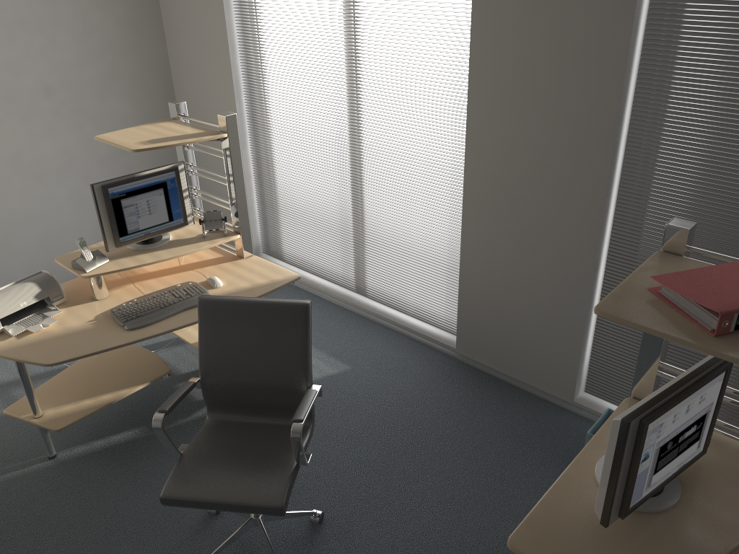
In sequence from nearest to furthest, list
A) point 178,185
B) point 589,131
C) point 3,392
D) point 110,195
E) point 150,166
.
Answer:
point 589,131
point 110,195
point 178,185
point 3,392
point 150,166

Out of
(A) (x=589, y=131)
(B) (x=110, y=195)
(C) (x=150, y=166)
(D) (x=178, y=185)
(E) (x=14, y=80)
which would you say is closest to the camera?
(A) (x=589, y=131)

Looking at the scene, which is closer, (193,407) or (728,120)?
(728,120)

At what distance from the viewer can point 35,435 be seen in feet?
11.5

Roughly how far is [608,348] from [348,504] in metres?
1.57

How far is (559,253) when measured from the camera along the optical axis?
3290 mm

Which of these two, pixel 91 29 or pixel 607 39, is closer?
pixel 607 39

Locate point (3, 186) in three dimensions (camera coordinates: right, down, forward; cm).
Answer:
(-251, -62, 440)

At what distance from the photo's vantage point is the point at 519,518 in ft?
9.65

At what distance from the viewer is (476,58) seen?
3.19m

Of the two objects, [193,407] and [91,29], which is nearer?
[193,407]

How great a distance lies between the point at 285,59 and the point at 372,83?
779 mm

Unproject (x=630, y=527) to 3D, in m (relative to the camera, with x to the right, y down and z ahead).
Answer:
(0.74, 0.71, 1.80)

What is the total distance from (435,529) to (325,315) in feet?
6.44

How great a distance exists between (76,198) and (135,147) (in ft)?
6.26

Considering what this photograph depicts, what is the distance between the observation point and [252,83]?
4556 millimetres

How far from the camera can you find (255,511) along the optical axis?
2382 mm

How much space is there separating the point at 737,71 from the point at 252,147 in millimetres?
3291

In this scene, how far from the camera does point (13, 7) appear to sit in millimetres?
4117

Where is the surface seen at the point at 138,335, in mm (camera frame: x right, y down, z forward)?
(-1098, 279, 3038)

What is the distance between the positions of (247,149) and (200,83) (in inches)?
24.4

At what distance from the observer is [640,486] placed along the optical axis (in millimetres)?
1752

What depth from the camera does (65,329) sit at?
310cm
